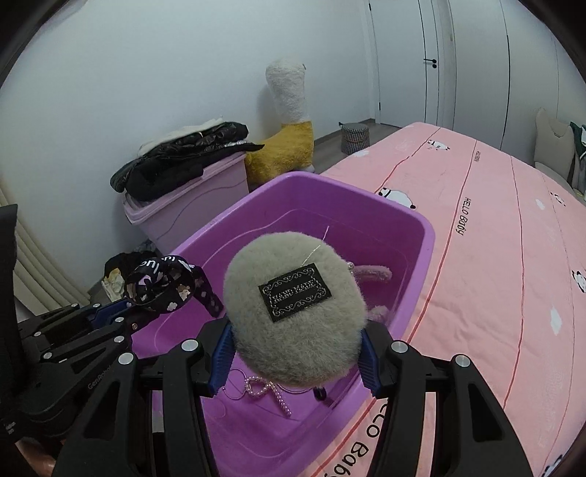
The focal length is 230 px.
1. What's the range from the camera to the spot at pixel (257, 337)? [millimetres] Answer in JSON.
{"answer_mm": 90}
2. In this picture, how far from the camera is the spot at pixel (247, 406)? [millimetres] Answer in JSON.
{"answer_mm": 281}
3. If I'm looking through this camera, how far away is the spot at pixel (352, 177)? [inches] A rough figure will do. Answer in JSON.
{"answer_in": 26}
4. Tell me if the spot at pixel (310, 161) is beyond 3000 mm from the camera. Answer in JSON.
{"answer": false}
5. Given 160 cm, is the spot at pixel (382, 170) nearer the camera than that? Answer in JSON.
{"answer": true}
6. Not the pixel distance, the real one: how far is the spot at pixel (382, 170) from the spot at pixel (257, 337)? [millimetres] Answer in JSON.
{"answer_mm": 738}
